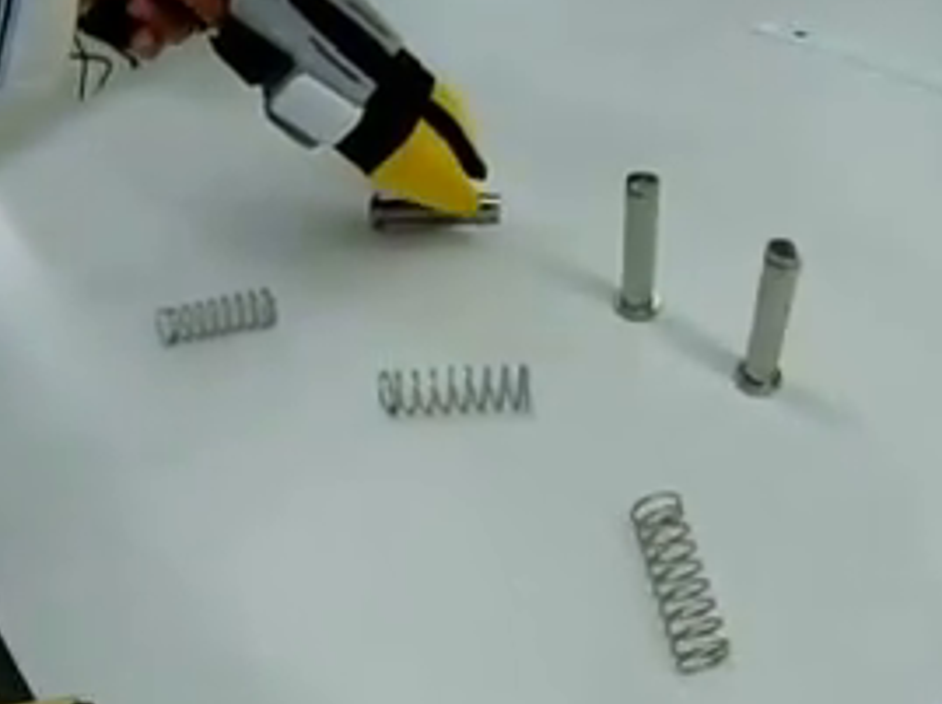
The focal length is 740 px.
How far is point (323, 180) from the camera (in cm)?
37.6
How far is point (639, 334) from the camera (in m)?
0.276
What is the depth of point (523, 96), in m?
0.422
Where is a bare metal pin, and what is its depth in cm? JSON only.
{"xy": [775, 295], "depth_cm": 22.0}
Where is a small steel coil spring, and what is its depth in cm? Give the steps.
Position in the image: (411, 394)
Edges: (379, 390), (530, 390)
Apparent span = 530 - 379 = 151 px
Actual span ≈ 5.4 cm
Distance = focal length × actual span / apparent span = 740 × 5.4 / 151 = 26.5 cm
